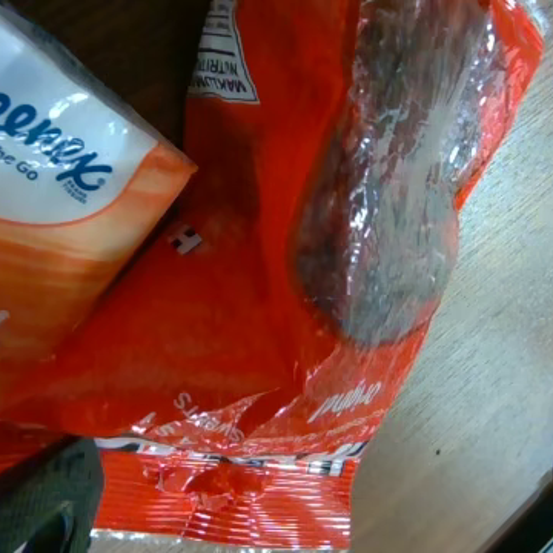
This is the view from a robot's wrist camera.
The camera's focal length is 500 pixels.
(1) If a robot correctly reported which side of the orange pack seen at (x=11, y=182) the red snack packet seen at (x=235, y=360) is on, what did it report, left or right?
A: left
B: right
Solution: B
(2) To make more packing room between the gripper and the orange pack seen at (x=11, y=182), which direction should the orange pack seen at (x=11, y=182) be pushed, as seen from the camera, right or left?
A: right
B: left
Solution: B
